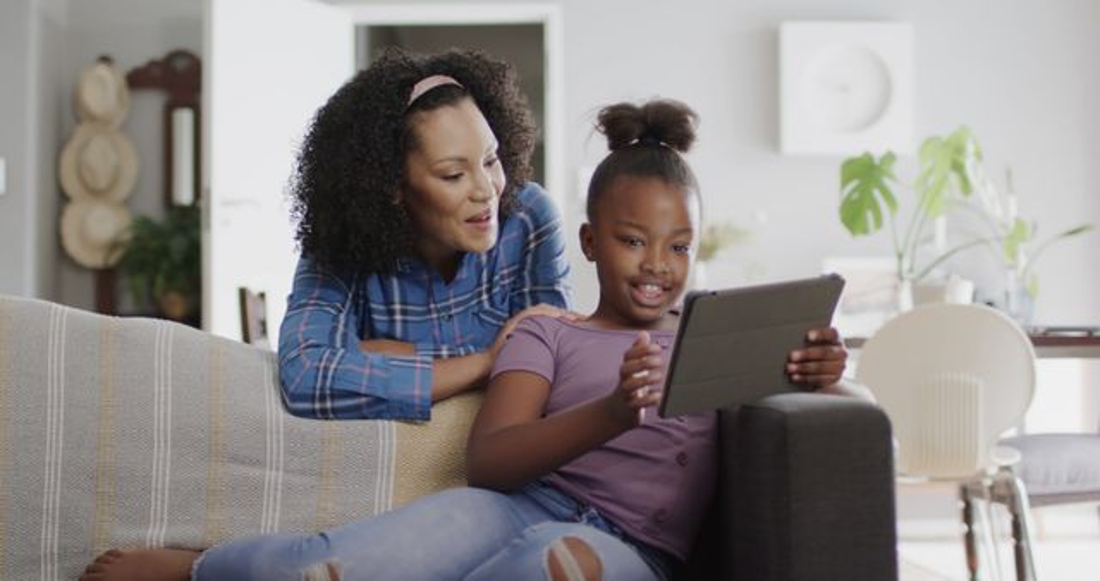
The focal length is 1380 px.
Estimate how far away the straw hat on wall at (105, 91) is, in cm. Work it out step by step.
Edges: (103, 56), (104, 123)
Actual size ≈ 26.4 cm
Size in the image = sqrt((104 - 103)^2 + (123 - 56)^2) = 67 px
Distance from the camera = focal length * actual size / size in the image = 1380 * 26.4 / 67 = 543.8 cm
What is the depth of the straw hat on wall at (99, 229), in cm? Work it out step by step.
Edges: (59, 233), (129, 233)
Actual size ≈ 27.8 cm
Size in the image = 129 - 59 = 70 px
Distance from the camera = focal length * actual size / size in the image = 1380 * 27.8 / 70 = 548.1 cm
